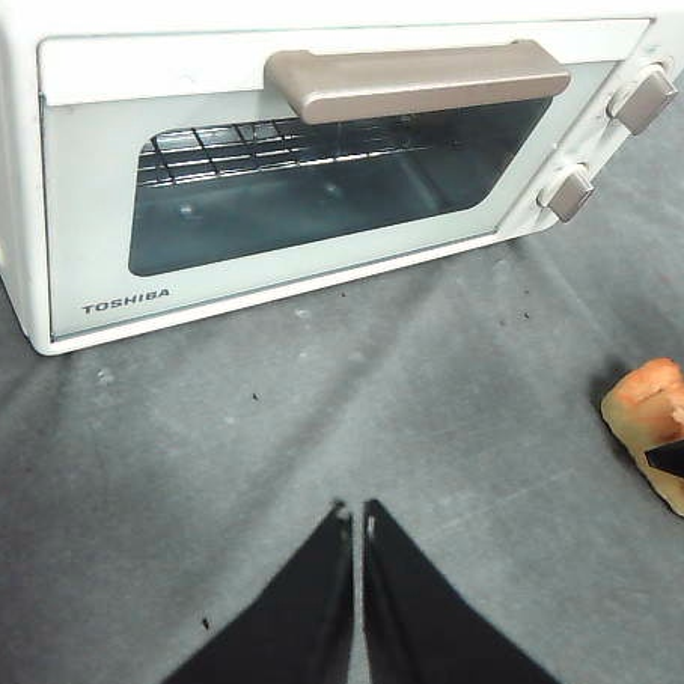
<question>How should I move, left or right, to get my gripper in line with the bread seen at column 651, row 410?</question>
<answer>Right.</answer>
<question>How far is it from the fingertips to the handle seen at column 342, row 86?</question>
<answer>16 centimetres.</answer>
<question>I want to know how far the bread seen at column 651, row 410 is from the camera.</question>
<answer>42 centimetres.</answer>
